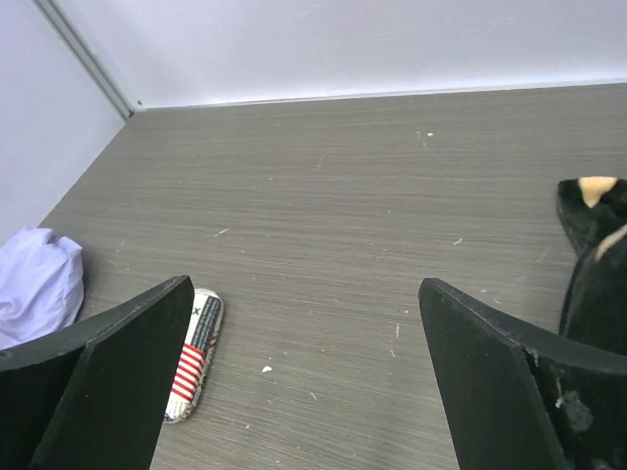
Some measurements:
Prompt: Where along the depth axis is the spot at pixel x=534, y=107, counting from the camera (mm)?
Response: The estimated depth of the spot at pixel x=534, y=107 from the camera is 592 mm.

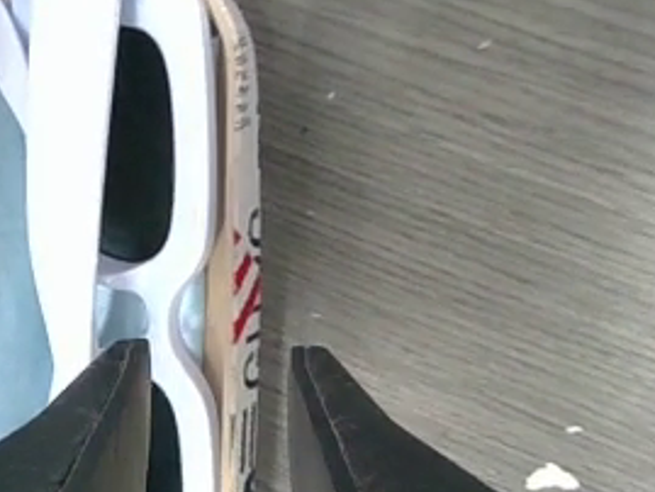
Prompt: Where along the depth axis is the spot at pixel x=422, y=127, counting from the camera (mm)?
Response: The estimated depth of the spot at pixel x=422, y=127 from the camera is 204 mm.

